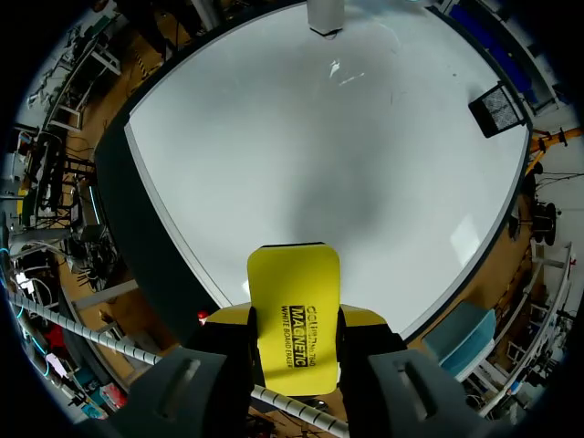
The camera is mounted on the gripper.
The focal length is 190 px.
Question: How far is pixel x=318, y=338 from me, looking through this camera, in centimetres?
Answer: 9.0 cm

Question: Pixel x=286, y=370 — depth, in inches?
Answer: 3.5 in

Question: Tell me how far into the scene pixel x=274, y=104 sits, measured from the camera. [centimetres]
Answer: 20.7 cm

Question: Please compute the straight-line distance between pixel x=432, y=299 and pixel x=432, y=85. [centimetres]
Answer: 33.5 cm

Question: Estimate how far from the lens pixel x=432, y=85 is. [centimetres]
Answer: 19.4 cm

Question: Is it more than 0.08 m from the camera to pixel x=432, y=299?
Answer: Yes

